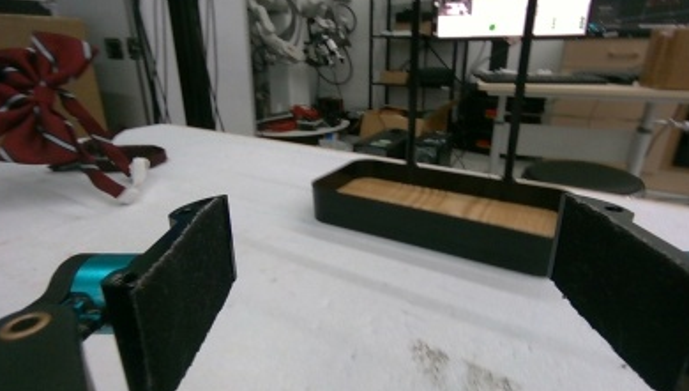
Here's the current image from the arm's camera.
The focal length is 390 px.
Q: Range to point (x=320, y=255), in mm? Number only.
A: 272
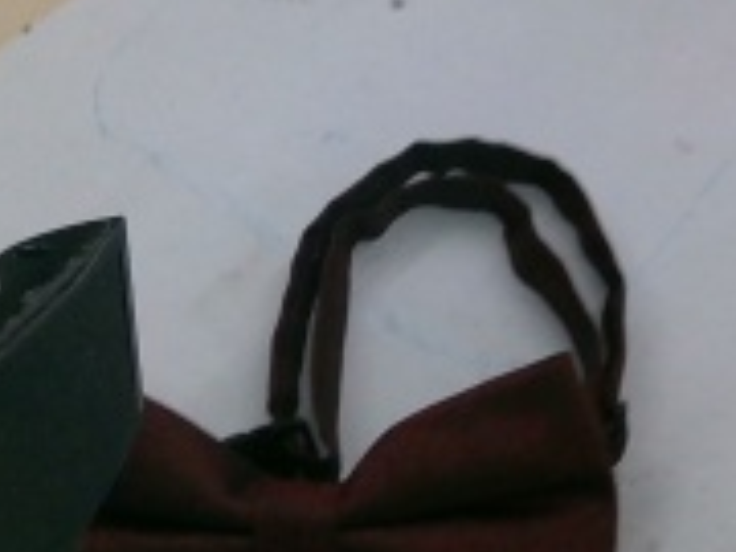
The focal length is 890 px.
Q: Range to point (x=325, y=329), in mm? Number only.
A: 208
